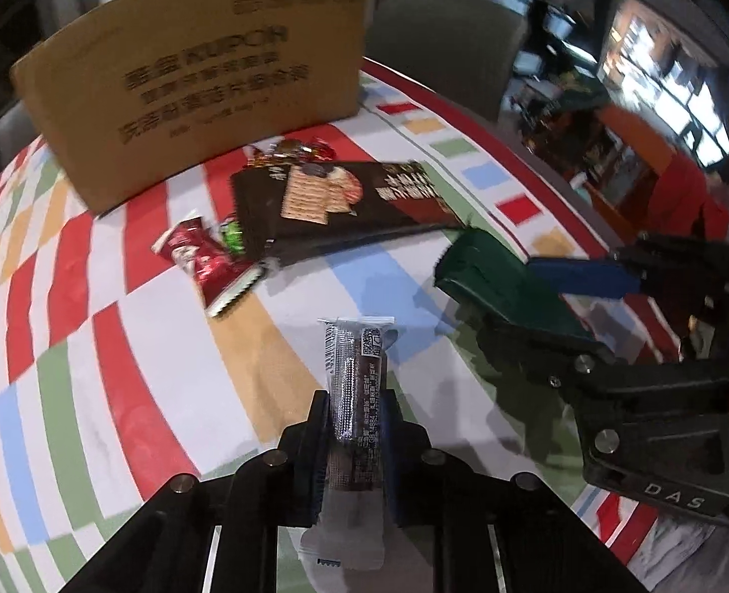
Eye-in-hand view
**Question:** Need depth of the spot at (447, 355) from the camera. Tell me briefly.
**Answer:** The range from the camera to the spot at (447, 355) is 14.2 centimetres.

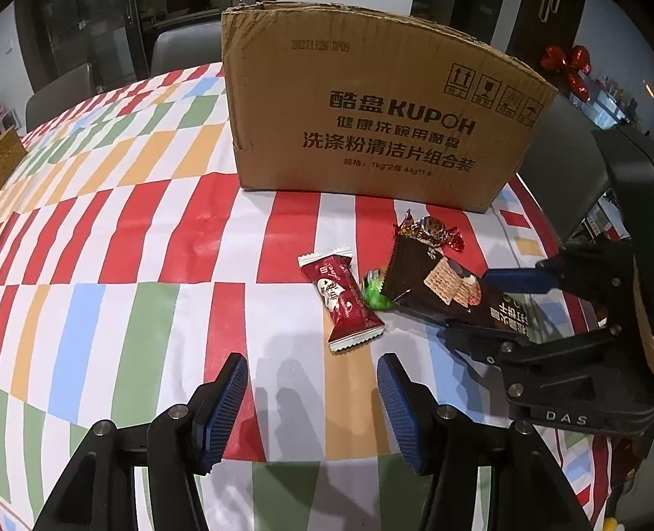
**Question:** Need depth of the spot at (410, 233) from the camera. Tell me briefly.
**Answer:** The range from the camera to the spot at (410, 233) is 20.2 centimetres.

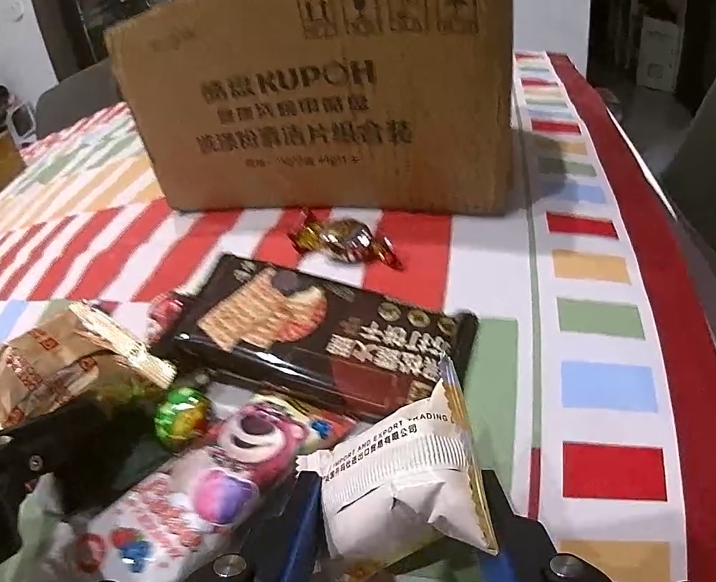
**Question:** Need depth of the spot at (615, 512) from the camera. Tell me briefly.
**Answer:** The range from the camera to the spot at (615, 512) is 11.6 centimetres.

